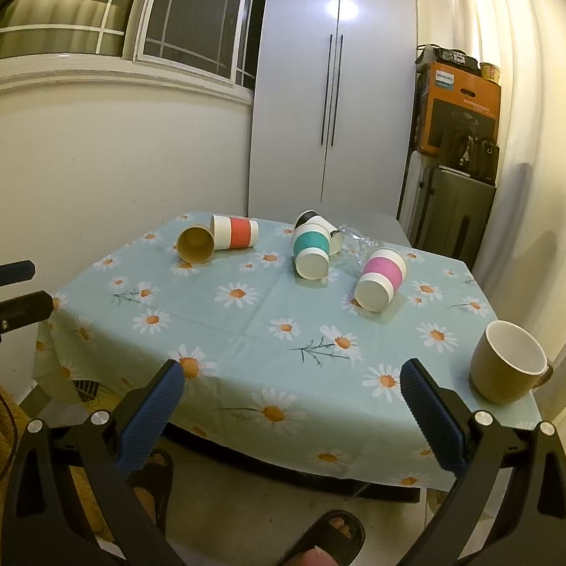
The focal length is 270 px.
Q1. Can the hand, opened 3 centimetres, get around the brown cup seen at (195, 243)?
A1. no

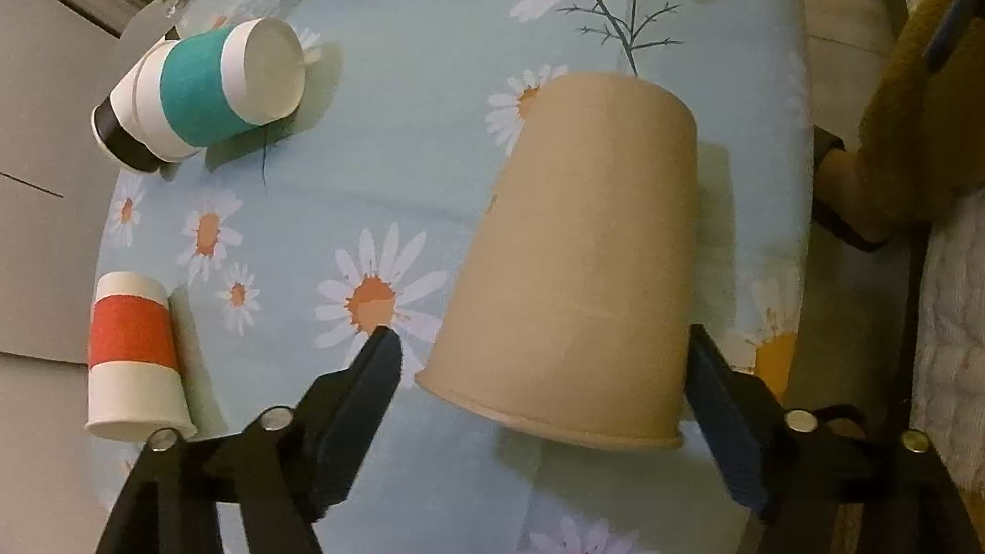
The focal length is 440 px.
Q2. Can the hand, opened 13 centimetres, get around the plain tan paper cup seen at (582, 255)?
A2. yes

